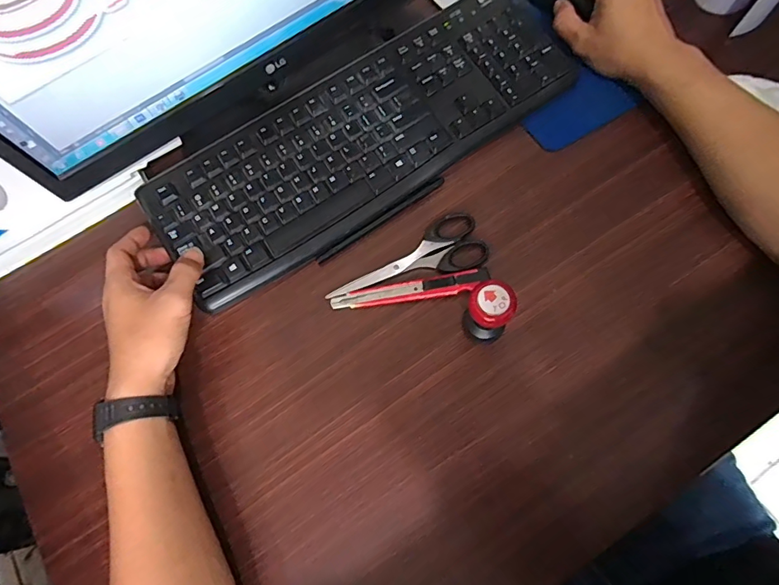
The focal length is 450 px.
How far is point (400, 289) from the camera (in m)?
0.399
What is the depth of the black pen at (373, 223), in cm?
43.6
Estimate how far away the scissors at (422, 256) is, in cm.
41.9
